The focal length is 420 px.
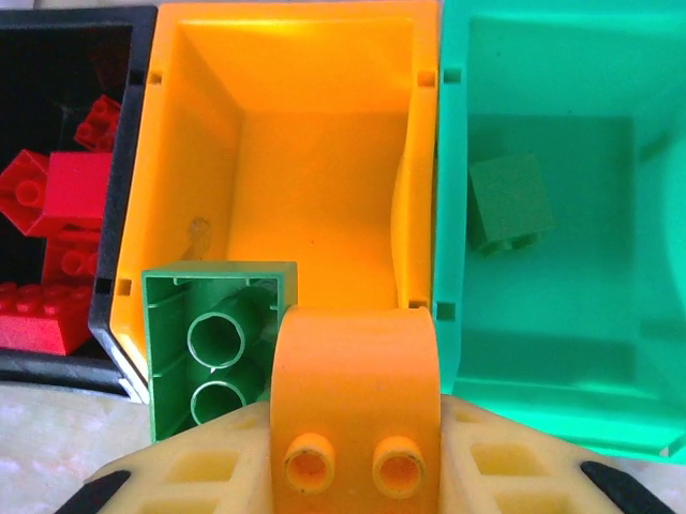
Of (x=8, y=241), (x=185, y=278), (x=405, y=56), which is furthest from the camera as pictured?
(x=8, y=241)

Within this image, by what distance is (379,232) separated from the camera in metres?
0.231

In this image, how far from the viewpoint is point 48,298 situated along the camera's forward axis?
0.215 meters

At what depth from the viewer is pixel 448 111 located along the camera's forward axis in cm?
15.7

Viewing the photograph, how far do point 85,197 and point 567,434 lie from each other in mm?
242

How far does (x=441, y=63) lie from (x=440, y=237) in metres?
0.068

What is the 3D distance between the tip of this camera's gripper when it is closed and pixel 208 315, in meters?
0.040

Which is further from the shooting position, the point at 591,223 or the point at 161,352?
the point at 591,223

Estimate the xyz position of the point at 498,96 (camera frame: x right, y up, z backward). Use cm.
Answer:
(7.9, 8.3, -21.3)

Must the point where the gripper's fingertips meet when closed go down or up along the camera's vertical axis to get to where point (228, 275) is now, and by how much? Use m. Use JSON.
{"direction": "up", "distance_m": 0.032}

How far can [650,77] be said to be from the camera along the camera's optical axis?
0.185 metres

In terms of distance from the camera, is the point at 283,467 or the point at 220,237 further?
the point at 220,237

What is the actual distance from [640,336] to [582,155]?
0.322ft

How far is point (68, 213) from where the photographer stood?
0.196 meters

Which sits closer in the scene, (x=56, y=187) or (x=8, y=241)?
(x=56, y=187)

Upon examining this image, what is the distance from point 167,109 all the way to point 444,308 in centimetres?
13.9

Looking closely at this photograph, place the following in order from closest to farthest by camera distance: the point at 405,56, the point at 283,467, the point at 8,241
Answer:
1. the point at 283,467
2. the point at 405,56
3. the point at 8,241

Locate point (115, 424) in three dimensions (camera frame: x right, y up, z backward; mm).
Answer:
(-134, -97, -240)

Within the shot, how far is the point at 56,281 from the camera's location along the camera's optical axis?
22.7cm

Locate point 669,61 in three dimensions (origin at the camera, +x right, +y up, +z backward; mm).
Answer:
(136, 82, -173)

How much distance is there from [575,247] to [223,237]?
19.0 centimetres

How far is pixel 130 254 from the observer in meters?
0.165

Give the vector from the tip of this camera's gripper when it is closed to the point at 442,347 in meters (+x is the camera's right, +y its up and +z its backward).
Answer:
(0.032, 0.005, -0.053)

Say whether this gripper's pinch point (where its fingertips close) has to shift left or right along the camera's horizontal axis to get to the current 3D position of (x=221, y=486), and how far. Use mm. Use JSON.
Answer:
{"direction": "left", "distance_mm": 20}

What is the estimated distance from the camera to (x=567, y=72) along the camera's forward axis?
188 mm

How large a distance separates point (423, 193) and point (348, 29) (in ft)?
0.254

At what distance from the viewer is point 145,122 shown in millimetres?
172
